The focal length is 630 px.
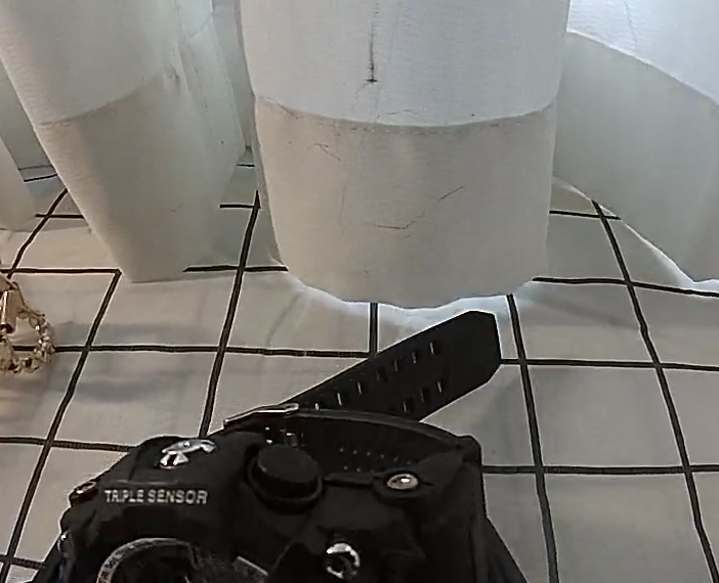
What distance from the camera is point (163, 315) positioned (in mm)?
206

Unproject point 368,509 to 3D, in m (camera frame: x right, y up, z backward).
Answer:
(0.001, -0.025, -0.071)

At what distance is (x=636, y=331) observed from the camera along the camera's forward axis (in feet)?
0.665

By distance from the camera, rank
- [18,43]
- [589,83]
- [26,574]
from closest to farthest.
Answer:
[26,574]
[18,43]
[589,83]

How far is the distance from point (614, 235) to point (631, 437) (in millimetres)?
96

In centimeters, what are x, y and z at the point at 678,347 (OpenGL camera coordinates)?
(11.0, -1.5, -19.8)

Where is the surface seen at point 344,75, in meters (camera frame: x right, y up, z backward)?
(-0.003, 0.058, -0.163)

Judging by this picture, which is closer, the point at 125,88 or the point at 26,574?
the point at 26,574

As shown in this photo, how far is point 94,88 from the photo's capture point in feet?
0.562

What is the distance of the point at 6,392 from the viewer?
18.1 cm

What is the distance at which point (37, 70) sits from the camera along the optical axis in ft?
0.539

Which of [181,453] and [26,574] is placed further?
[26,574]

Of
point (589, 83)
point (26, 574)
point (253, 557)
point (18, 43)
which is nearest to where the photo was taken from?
point (253, 557)

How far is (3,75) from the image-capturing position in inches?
9.96

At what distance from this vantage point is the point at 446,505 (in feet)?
0.244

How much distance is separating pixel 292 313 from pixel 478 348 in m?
0.073

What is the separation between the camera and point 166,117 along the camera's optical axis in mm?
191

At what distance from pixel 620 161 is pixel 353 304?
0.113m

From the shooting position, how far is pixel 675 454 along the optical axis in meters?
0.166

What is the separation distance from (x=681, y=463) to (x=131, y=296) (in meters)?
0.189

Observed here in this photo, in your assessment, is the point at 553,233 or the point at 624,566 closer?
the point at 624,566
